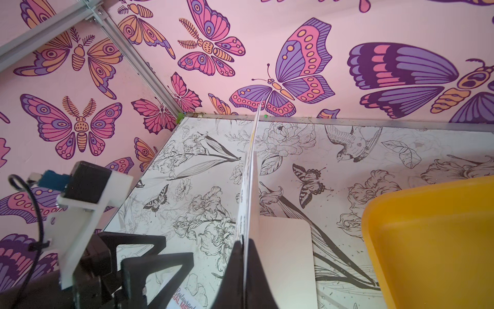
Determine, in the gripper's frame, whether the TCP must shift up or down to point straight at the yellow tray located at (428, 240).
down
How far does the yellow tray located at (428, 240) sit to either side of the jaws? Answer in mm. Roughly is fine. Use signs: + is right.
261
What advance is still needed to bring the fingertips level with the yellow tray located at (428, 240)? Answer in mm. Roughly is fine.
107
